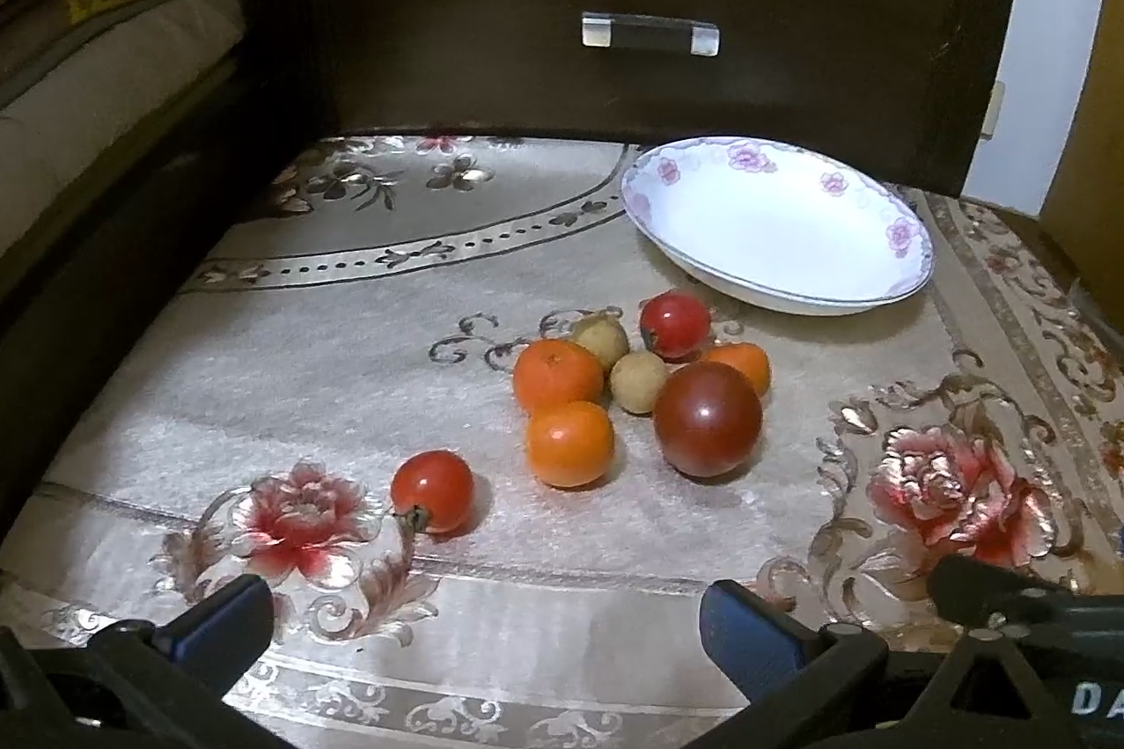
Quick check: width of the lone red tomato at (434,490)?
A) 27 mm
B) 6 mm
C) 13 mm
A)
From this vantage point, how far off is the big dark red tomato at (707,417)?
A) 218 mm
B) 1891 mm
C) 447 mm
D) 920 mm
A)
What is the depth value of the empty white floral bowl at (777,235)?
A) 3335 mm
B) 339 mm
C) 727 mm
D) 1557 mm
B)
